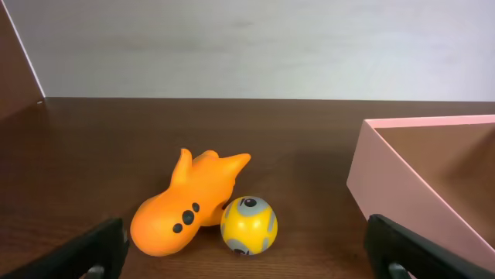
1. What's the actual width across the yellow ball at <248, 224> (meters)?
roughly 0.056 m
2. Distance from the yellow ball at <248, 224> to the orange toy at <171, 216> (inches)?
The distance is about 2.9 in.
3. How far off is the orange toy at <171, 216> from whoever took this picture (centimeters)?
It's about 23.8 cm away.
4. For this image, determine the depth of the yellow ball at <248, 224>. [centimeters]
Maybe 23.5 cm.
